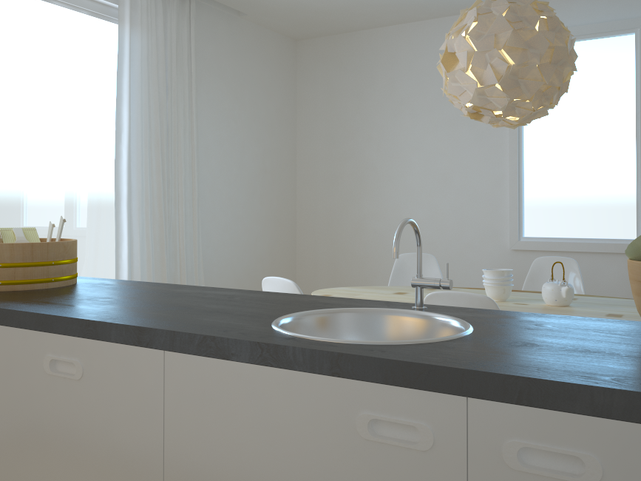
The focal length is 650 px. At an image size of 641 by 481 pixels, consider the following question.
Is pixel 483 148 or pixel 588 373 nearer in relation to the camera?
pixel 588 373

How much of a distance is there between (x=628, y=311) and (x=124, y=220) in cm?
281

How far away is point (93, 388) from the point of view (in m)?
1.39

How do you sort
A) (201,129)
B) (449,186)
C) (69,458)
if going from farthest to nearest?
1. (449,186)
2. (201,129)
3. (69,458)

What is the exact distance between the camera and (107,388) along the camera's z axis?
1365 mm

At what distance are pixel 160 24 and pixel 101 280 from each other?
8.52ft

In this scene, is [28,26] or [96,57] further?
[96,57]

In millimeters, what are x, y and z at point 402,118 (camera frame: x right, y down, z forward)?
(667, -989, 5285)

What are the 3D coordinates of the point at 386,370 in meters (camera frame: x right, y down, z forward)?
(0.10, 0.20, 1.04)

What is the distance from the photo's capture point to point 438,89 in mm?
5123

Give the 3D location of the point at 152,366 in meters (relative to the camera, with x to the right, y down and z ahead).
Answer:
(-0.33, 0.25, 1.30)

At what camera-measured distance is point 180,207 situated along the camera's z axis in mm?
4406

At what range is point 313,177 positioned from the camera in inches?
225

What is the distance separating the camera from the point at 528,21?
288cm

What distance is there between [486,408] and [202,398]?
536 millimetres

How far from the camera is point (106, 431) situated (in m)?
1.37

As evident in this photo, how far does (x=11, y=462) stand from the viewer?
5.04 feet

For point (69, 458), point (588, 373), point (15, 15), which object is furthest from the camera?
point (15, 15)

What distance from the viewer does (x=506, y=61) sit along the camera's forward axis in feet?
9.43

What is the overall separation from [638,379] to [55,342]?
1.15 meters

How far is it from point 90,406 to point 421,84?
432cm

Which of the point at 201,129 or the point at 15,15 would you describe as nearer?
the point at 15,15

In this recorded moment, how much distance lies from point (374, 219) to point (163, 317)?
4.11 metres
